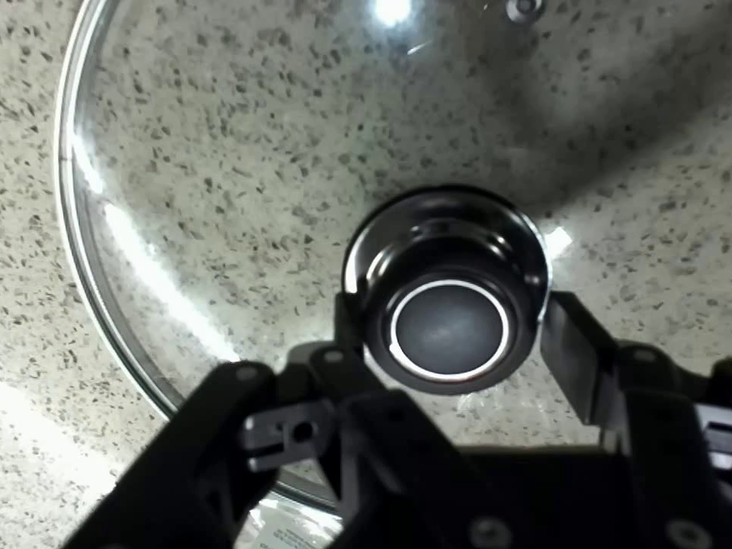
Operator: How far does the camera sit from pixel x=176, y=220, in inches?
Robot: Roughly 8.3 in.
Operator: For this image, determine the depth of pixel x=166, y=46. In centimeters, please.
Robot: Somewhere near 18.5 cm.
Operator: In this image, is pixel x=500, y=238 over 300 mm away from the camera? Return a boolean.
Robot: false
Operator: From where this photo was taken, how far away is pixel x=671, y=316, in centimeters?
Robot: Pixel x=671, y=316 sits about 20.2 cm away.
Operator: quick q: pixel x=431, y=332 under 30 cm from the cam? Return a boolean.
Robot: true
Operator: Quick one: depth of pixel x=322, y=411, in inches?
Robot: Approximately 4.6 in.
